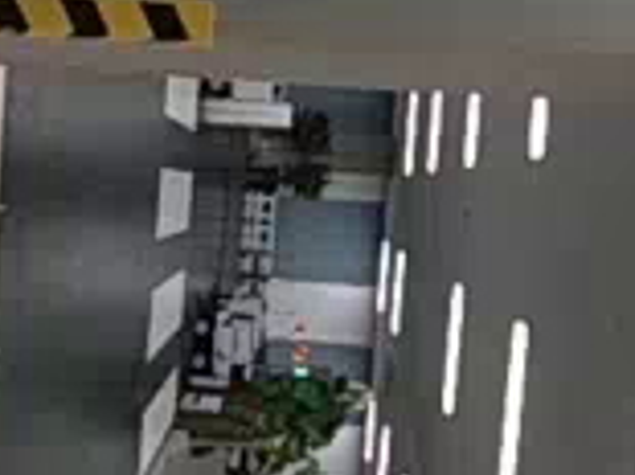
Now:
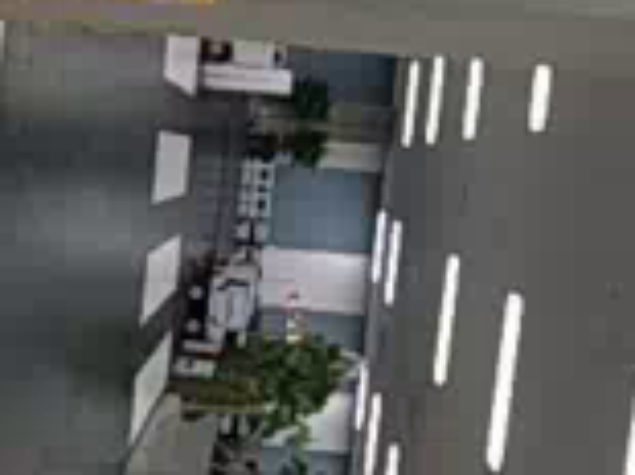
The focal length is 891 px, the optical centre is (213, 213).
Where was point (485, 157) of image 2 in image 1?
[486, 186]
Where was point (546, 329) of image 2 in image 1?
[554, 358]
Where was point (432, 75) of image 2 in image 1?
[430, 107]
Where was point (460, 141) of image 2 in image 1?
[461, 171]
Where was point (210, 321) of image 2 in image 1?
[217, 355]
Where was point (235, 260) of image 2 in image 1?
[240, 293]
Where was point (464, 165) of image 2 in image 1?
[466, 195]
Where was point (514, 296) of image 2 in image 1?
[520, 325]
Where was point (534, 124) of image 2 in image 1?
[534, 154]
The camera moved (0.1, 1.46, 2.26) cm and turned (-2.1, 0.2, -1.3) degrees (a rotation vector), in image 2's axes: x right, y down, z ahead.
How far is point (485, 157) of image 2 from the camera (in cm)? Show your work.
In image 1: (486, 186)
Lens distortion: small
Without the rotation = (486, 186) rotated by (2.1, -0.2, 1.3) degrees = (484, 159)
Parallax in y = 159 − 157 = 2 px, too small to triangulate
Depth ≈ 759.9 cm
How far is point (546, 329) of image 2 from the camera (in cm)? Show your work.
In image 1: (554, 358)
Lens distortion: small
Without the rotation = (554, 358) rotated by (2.1, -0.2, 1.3) degrees = (546, 332)
Parallax in y = 332 − 329 = 3 px, too small to triangulate
Depth ≈ 548.2 cm
